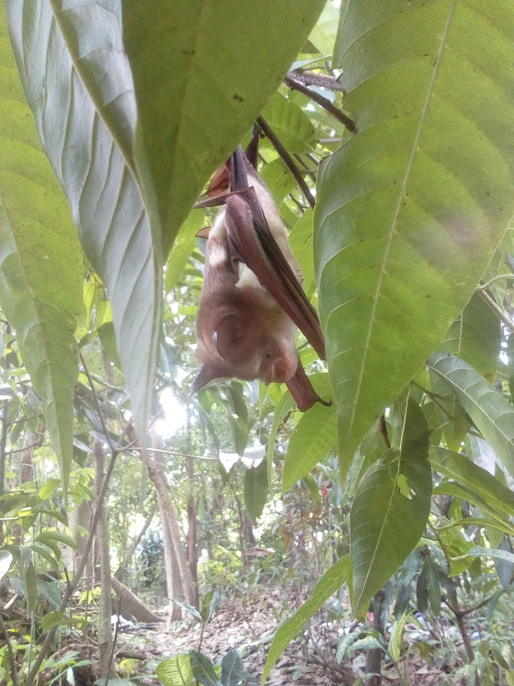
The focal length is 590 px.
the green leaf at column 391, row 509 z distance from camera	432 mm
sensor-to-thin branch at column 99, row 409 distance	979 mm
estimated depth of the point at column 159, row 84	219 mm
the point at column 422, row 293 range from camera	277 mm
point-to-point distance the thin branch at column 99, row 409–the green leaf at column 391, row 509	655 mm
